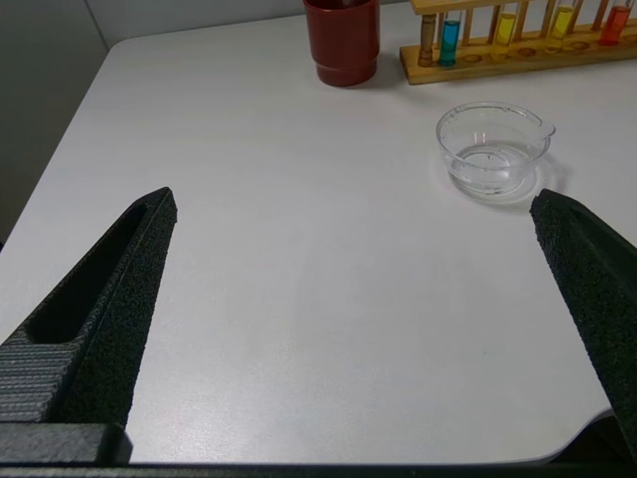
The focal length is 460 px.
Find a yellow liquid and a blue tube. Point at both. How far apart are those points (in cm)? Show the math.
Yellow liquid: pixel (565, 11), depth ≈ 49.4 cm
Blue tube: pixel (450, 27), depth ≈ 48.0 cm
Gap in the image plane ≈ 13.1 cm
Depth gap = 49.4 - 48.0 = 1.4 cm
Total distance = sqrt(gap in the image plane^2 + depth gap^2) = sqrt(13.1^2 + 1.4^2) = 13.2 cm
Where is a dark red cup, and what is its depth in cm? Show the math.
Location: (341, 27)
Edge pixels: (309, 33), (378, 33)
Size in the image = 378 - 309 = 69 px
Actual size ≈ 7.3 cm
Depth = focal length * actual size / size in the image = 460 * 7.3 / 69 = 48.7 cm
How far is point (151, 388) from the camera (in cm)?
29.8
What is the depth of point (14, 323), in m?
0.347
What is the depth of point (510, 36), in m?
0.505
